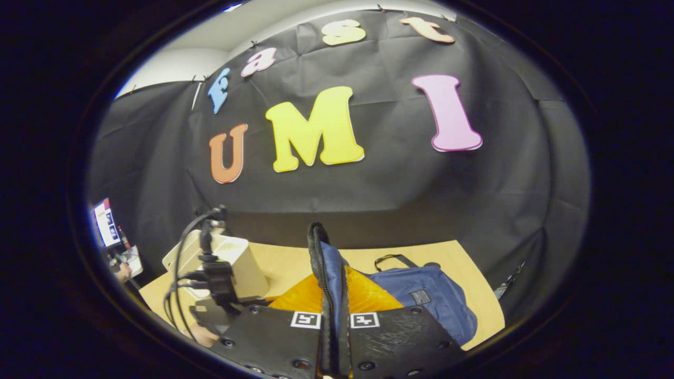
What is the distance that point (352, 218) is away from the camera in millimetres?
543

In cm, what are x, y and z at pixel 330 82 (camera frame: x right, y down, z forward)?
(-2.8, -44.8, 47.3)

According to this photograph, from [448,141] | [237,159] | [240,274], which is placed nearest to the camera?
[240,274]

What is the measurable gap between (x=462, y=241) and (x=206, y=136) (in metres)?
1.370

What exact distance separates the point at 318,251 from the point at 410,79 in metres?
0.596

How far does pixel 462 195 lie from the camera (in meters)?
0.423

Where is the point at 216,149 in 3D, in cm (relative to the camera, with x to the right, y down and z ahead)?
(-63.6, -26.6, 67.7)

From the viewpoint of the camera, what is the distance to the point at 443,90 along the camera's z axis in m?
0.343

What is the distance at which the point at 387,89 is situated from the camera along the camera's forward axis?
42.1cm

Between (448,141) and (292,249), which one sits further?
(292,249)

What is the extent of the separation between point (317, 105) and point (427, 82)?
0.385 metres

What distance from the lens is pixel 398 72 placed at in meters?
0.392

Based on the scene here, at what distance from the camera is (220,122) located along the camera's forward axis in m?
0.647

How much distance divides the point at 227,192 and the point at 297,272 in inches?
21.85

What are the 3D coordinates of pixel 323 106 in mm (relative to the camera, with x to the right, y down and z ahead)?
(-52, -338, 496)

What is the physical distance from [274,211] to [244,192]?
189 mm

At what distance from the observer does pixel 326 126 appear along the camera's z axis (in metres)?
0.512

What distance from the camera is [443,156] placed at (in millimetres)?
408

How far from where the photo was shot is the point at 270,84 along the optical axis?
537 mm

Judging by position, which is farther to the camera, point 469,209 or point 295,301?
point 469,209

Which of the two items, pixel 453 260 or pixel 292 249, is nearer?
pixel 453 260

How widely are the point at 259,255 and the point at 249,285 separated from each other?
0.973 ft

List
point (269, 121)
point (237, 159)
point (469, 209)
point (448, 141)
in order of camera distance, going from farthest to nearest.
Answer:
point (237, 159) → point (269, 121) → point (469, 209) → point (448, 141)
